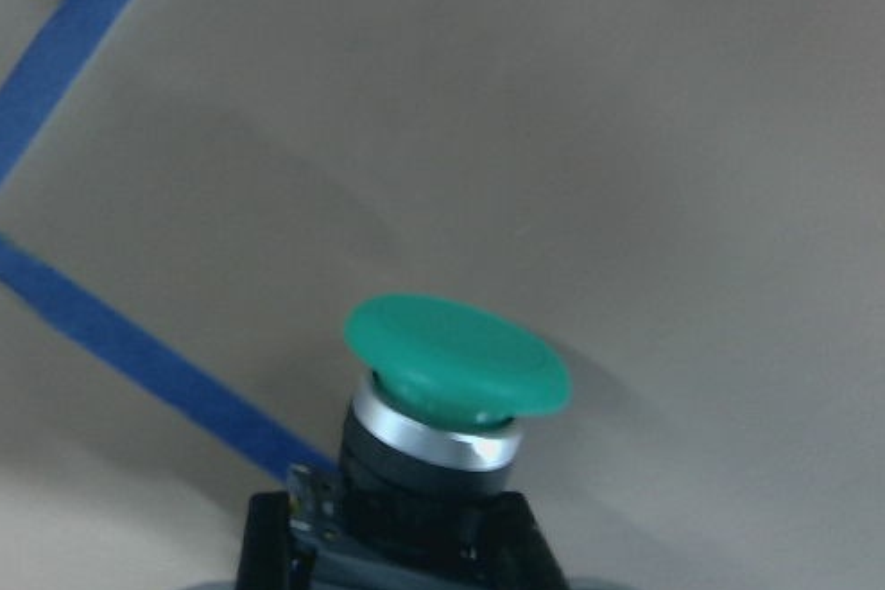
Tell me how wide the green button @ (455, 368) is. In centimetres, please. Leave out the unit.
4.2
